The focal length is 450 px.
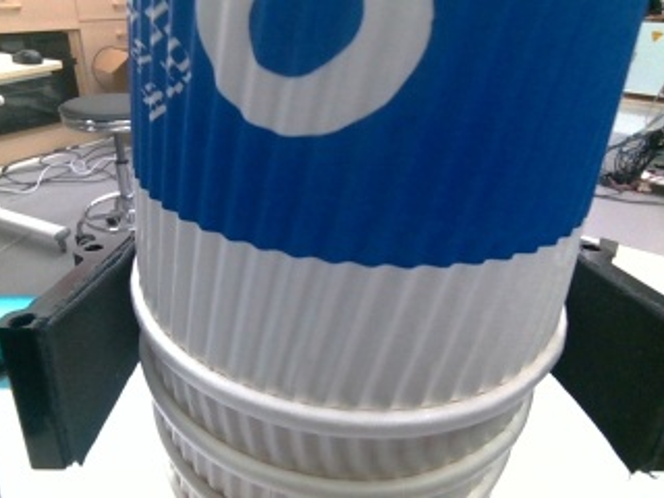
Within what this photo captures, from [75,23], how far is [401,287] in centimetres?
281.1

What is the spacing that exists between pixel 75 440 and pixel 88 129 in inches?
56.79

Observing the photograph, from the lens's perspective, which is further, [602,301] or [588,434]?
[588,434]

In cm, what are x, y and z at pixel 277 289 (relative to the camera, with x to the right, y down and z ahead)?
(-0.6, 0.5, 5.2)

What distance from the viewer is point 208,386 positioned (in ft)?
0.19

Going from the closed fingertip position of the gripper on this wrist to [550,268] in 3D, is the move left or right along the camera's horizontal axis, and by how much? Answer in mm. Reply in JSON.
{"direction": "right", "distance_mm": 27}

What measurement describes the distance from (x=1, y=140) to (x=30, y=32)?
545mm

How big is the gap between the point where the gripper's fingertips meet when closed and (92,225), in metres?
1.73

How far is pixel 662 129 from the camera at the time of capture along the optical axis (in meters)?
2.56

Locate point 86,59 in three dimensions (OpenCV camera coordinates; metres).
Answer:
(-1.336, -1.034, 2.326)

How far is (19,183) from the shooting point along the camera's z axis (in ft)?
6.49

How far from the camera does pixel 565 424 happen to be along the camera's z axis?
0.32 metres

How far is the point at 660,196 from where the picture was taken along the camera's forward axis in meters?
2.44

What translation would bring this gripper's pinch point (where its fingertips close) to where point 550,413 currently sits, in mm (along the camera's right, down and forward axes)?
(152, 107, 211)

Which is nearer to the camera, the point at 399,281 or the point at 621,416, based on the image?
the point at 399,281

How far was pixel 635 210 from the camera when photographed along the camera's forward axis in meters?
2.25

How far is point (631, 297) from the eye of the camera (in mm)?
81

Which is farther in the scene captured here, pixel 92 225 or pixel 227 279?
pixel 92 225

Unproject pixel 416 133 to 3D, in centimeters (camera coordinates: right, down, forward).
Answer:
(0.8, -1.1, 4.4)

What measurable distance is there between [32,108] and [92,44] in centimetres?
47.8

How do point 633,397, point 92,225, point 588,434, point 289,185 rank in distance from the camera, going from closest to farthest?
point 289,185
point 633,397
point 588,434
point 92,225

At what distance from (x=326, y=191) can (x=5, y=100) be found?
8.824 ft

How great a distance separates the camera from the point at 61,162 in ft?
7.30

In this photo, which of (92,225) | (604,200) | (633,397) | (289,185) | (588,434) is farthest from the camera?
(604,200)

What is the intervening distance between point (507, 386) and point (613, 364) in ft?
0.11

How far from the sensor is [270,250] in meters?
0.05

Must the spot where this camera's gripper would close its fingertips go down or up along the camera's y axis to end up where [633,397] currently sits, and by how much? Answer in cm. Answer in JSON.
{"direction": "down", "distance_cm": 1.8}
